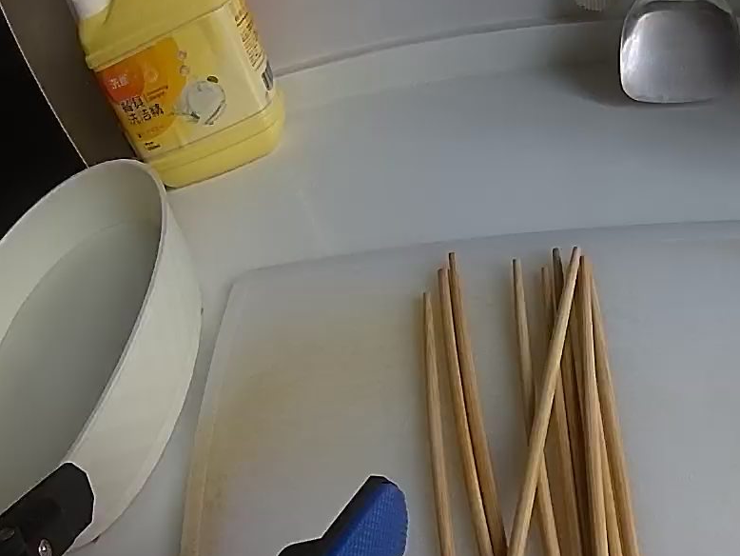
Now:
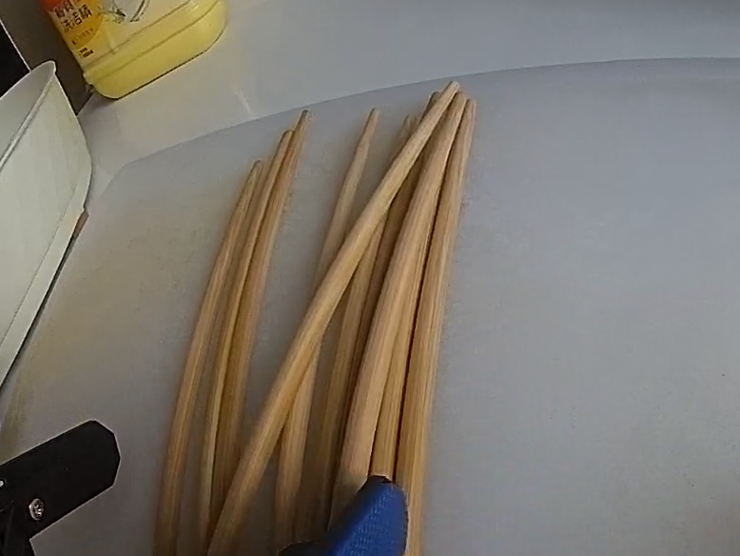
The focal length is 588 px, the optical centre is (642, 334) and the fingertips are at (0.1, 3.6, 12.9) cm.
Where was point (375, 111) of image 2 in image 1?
[516, 262]
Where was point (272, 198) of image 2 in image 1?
[456, 324]
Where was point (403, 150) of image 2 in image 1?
[566, 302]
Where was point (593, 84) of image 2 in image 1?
[658, 242]
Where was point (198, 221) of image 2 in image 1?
[380, 336]
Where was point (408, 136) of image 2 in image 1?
[563, 290]
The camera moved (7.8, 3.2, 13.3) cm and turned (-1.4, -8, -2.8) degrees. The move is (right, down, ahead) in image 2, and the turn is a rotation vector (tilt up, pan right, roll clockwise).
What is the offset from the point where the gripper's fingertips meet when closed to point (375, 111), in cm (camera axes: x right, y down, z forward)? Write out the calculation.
Same point in image 1: (516, 262)
Lens distortion: too large to triangulate
Depth: about 19.1 cm
Right of the camera: about -10.0 cm
Down from the camera: about -8.3 cm
From the fingertips = (right, down, depth) - fingertips = (-10.0, -8.3, 19.1) - (0.1, 3.6, 12.9) = (-10.1, -11.9, 6.2) cm
Between the fingers? no
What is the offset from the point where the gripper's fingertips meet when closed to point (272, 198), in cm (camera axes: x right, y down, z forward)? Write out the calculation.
Same point in image 1: (456, 324)
Lens distortion: too large to triangulate
Depth: about 17.8 cm
Right of the camera: about -13.4 cm
Down from the camera: about -4.9 cm
From the fingertips = (right, down, depth) - fingertips = (-13.4, -4.9, 17.8) - (0.1, 3.6, 12.9) = (-13.5, -8.5, 4.9) cm
Between the fingers? no
